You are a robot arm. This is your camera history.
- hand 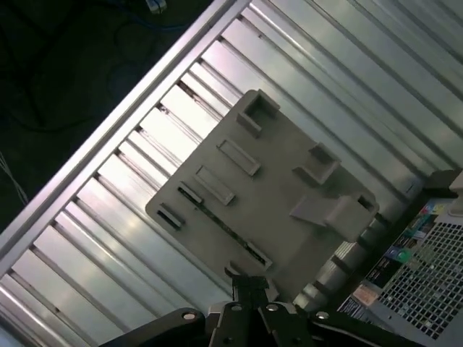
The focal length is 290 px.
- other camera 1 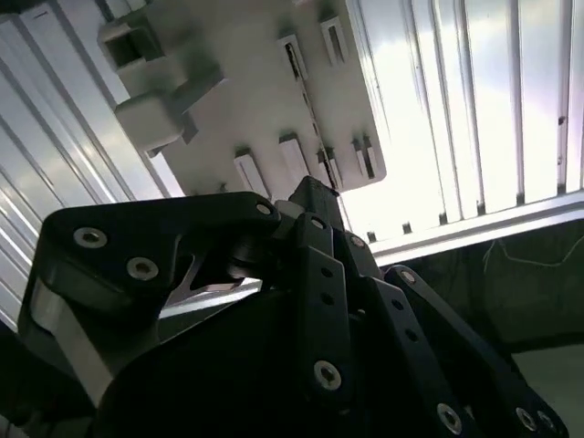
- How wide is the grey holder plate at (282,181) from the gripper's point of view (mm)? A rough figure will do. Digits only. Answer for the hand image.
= 217
